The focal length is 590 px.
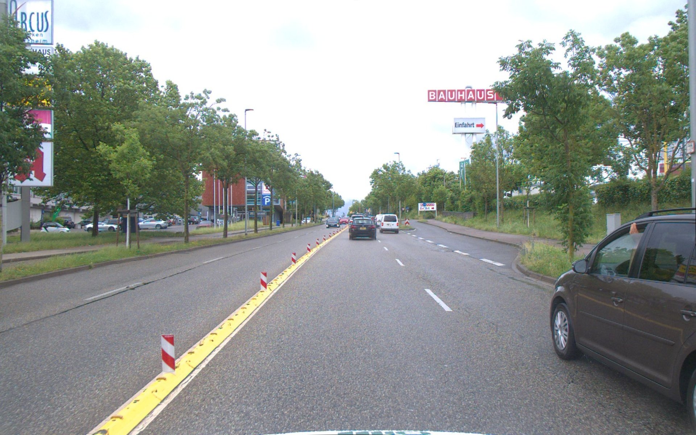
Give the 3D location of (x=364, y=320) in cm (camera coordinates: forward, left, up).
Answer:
(870, -16, -152)

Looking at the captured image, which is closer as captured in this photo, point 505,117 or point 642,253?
point 642,253

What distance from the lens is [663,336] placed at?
4.57m

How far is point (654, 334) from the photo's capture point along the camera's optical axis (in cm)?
474

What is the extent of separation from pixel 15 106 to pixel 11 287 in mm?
4333

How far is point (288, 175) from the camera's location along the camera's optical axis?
2492 inches

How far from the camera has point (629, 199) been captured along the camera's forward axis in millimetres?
34464

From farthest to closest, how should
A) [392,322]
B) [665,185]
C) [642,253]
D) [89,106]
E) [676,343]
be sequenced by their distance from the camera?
[89,106], [665,185], [392,322], [642,253], [676,343]

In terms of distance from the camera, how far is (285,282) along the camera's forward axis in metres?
13.5

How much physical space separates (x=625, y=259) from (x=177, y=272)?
1409cm

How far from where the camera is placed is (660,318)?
4.70m

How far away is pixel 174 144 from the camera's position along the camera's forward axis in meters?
31.1

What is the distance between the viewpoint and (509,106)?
1529 cm

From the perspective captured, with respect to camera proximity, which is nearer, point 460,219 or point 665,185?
point 665,185

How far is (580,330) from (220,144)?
96.7 ft

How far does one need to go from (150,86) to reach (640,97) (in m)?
34.8

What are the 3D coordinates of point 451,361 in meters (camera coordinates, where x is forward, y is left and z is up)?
(6.45, -1.08, -1.55)

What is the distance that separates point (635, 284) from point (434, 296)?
630 cm

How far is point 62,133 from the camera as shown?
39.9 m

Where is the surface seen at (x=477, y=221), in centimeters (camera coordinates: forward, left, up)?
(6209, -1316, -76)

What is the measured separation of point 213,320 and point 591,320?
530 cm

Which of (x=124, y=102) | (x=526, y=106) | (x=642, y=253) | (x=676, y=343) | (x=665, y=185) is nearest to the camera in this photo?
(x=676, y=343)
